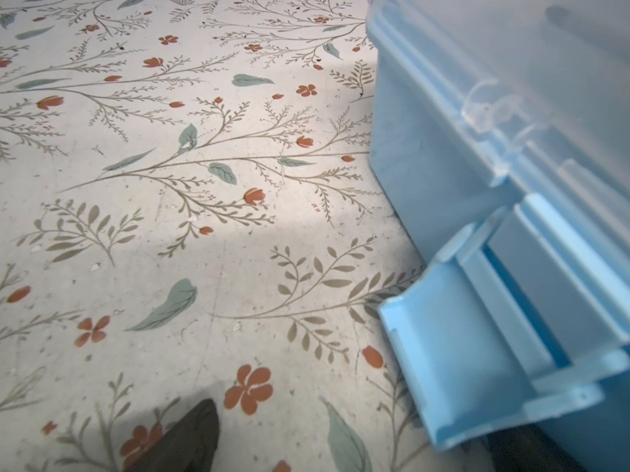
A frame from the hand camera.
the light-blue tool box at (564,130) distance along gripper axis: 0.008 metres
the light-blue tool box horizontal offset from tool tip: 0.049 metres to the right
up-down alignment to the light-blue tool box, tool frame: 0.082 metres up
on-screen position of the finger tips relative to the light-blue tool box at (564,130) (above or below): below
